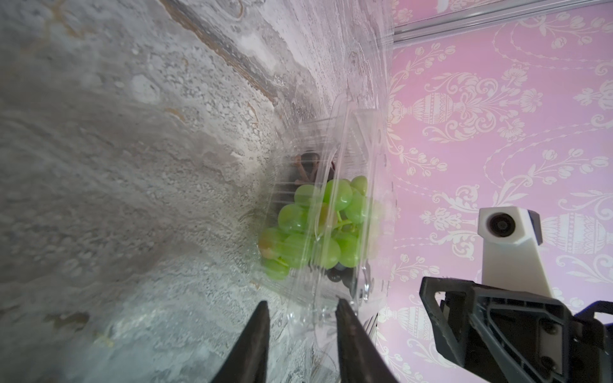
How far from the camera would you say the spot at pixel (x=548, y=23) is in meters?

approx. 0.488 metres

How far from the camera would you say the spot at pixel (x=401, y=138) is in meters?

approx. 0.631 metres

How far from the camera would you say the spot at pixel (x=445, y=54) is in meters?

approx. 0.583 metres

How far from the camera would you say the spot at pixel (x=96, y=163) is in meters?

approx. 0.076 metres

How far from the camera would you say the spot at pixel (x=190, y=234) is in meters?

approx. 0.109 metres

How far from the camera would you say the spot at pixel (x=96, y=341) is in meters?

approx. 0.079 metres

